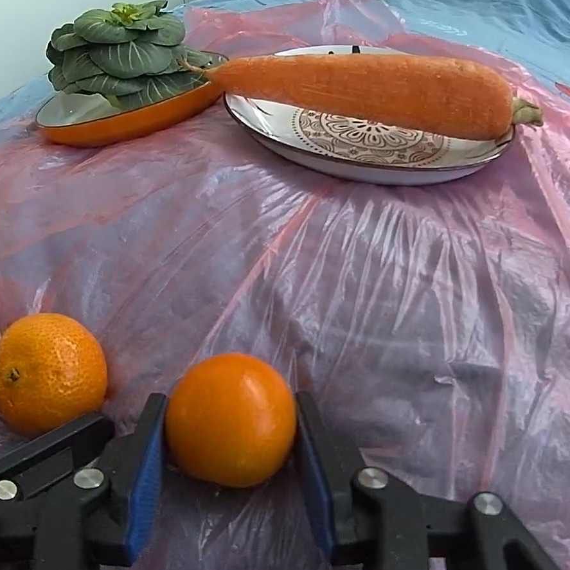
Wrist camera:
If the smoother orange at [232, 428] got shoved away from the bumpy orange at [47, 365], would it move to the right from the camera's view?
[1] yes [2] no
1
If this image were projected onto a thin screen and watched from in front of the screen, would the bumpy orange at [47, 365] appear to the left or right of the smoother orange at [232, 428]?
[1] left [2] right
1
